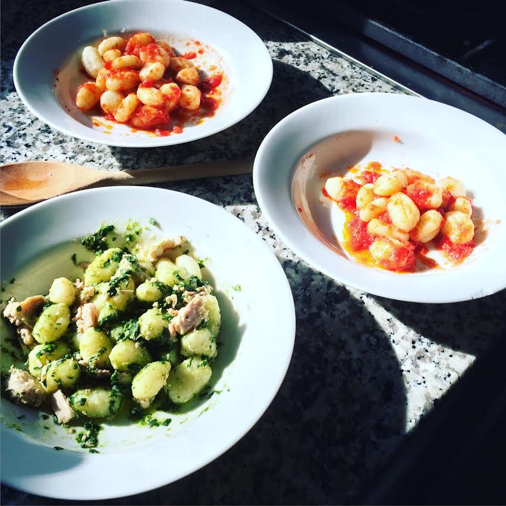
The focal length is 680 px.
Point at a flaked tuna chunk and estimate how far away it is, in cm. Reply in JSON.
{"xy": [160, 248], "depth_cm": 51.0}
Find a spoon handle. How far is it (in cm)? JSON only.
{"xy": [178, 173], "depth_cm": 59.1}
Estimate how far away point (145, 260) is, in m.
0.508
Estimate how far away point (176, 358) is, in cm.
47.0
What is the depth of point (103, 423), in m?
0.453
